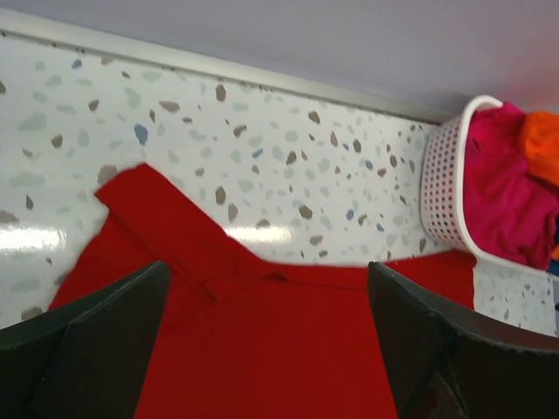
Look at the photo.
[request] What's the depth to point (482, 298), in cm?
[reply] 59.1
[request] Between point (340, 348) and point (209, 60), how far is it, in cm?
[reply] 38.6
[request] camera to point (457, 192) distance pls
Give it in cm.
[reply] 44.3
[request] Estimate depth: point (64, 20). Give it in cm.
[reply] 31.8
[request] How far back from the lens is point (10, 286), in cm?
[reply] 28.6
